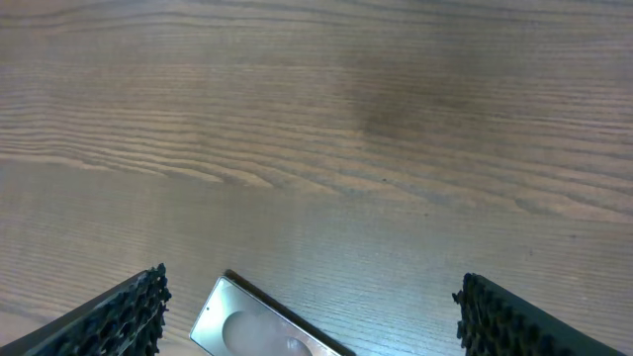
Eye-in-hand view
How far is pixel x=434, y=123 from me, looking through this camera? 32.4 cm
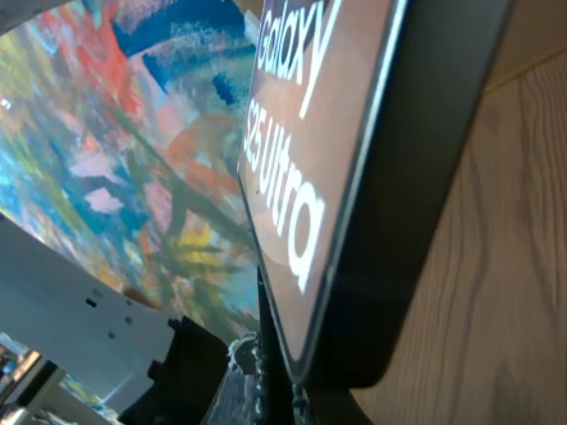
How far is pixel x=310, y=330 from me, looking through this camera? 6.3 cm
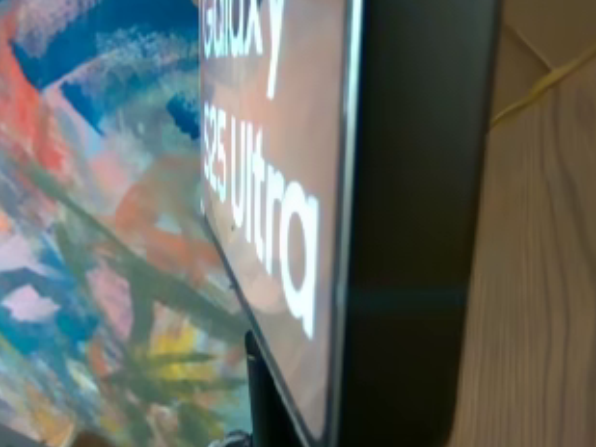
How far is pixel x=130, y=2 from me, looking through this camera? 76.4 cm
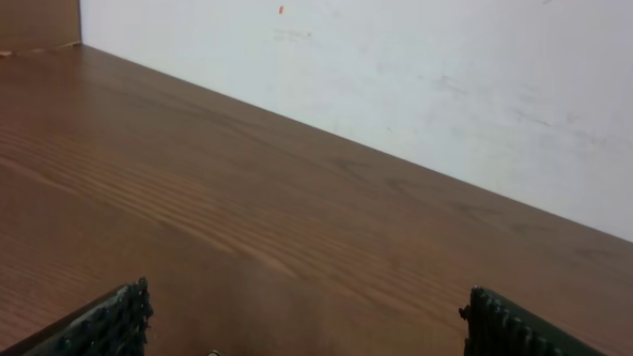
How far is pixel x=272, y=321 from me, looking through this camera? 27.4 cm
